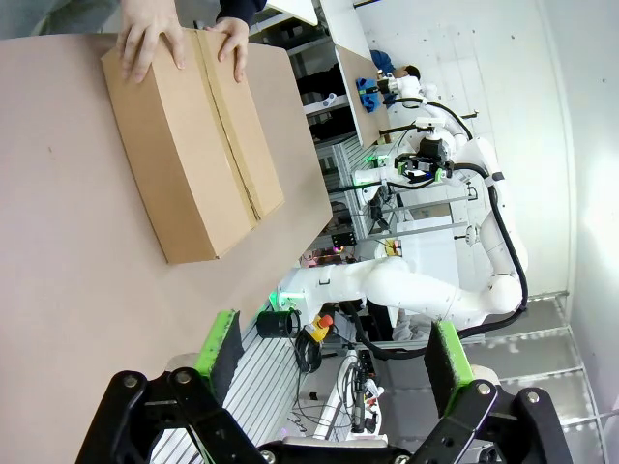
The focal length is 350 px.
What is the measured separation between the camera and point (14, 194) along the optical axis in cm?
30.4

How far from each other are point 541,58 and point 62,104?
3.870 metres

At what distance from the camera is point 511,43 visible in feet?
8.891

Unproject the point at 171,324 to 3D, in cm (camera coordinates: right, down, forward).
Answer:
(-21.9, 13.8, 51.5)

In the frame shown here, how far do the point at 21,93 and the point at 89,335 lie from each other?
32.6cm

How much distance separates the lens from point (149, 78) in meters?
0.406

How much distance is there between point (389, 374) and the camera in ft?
11.862

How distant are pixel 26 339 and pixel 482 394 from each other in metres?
0.435

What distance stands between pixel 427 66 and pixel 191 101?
129.70 inches

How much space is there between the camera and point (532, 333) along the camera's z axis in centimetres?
346.6

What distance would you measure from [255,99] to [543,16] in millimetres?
3497

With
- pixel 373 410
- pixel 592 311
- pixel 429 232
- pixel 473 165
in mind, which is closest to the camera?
pixel 473 165

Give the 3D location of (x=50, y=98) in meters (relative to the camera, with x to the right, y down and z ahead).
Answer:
(-0.344, -0.184, 0.349)

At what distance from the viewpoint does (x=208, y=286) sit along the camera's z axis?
1.998 ft

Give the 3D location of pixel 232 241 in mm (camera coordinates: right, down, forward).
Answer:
(-117, 6, 522)

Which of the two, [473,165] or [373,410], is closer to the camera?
[473,165]

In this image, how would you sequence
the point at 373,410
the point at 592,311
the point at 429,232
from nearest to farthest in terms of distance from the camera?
the point at 373,410, the point at 429,232, the point at 592,311

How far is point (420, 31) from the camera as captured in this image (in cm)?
293.9

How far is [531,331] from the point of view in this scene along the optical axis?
11.541 ft

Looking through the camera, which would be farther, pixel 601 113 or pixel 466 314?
pixel 601 113

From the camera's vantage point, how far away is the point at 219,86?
52.8cm

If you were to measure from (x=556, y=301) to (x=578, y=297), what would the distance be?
21.33 inches

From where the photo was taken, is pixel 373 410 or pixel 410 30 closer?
pixel 373 410
